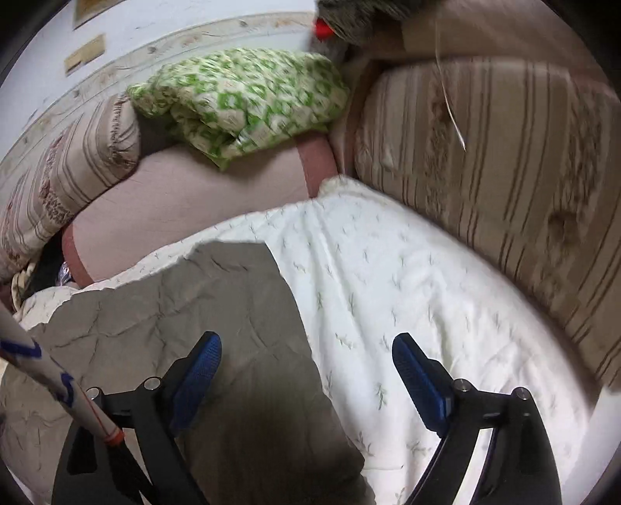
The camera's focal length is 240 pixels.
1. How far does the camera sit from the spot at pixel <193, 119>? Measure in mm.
About 409 mm
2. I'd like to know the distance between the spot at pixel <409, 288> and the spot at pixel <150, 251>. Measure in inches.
About 21.5 in
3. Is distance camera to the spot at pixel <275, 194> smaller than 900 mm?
Yes
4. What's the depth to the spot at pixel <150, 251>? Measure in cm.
About 48.3 cm
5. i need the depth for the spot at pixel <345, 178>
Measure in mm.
About 574 mm
